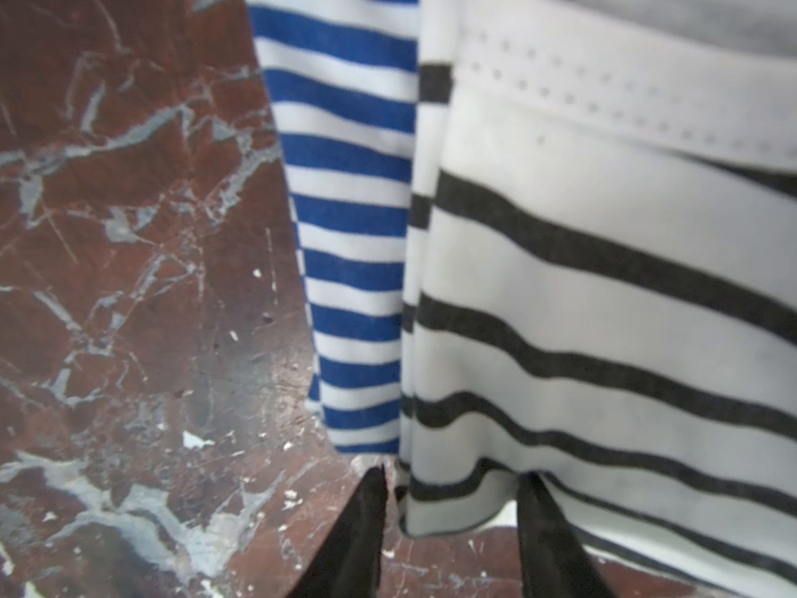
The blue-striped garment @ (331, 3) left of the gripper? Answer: Yes
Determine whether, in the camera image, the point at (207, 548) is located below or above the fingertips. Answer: Below
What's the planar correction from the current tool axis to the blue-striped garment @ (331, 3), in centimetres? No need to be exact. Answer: 2 cm left and 10 cm up
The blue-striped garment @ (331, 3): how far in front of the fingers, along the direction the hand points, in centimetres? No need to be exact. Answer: 1 cm
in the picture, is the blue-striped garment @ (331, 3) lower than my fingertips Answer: No
